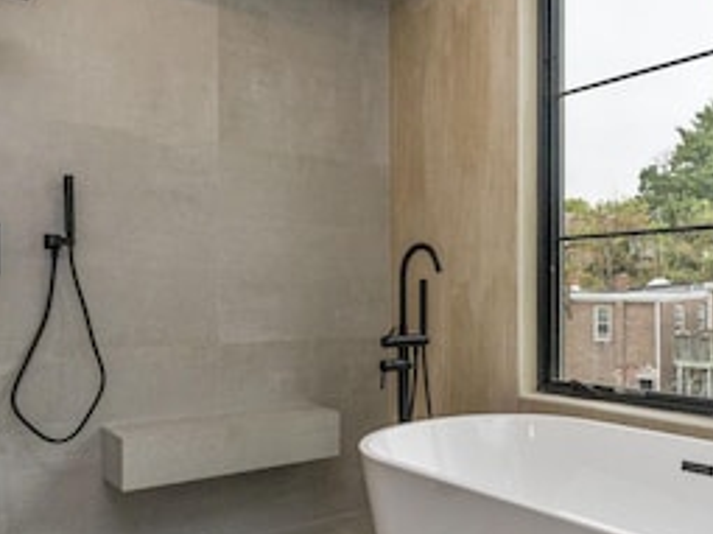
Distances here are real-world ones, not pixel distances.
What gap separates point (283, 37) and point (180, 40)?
1.50 ft

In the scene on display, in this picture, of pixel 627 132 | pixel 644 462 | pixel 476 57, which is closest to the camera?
pixel 644 462

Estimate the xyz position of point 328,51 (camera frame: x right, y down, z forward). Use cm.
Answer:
(-9, -99, 367)

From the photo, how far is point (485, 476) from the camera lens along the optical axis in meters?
2.60

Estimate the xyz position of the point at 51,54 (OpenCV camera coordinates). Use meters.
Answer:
(-1.06, -0.77, 3.11)

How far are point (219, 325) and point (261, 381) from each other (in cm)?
31

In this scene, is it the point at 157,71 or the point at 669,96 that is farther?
the point at 157,71

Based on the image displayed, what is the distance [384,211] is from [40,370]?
1616 millimetres

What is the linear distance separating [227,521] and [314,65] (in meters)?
2.04

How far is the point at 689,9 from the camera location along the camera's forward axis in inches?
98.6

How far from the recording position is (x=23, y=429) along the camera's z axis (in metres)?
3.03

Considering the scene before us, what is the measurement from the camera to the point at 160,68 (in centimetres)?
330

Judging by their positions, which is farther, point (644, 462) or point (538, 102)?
point (538, 102)

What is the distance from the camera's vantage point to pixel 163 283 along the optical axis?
10.8ft

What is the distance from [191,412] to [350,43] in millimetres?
1820

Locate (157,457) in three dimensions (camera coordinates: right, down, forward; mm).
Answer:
(-687, 698, 2975)

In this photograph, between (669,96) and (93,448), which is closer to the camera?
(669,96)

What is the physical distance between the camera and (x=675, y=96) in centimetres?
253

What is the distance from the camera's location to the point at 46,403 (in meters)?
3.08

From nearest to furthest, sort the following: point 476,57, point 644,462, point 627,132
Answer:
point 644,462 < point 627,132 < point 476,57

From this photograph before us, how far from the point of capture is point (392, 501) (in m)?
2.07

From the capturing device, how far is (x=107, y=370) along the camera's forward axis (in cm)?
318

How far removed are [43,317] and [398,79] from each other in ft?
6.09
